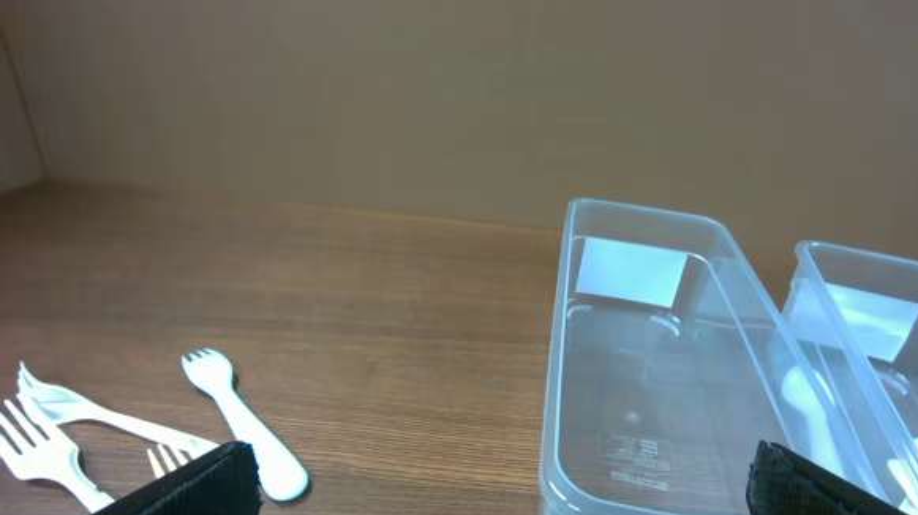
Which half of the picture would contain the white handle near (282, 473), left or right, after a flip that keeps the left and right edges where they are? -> left
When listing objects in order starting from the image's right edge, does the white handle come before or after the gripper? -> after
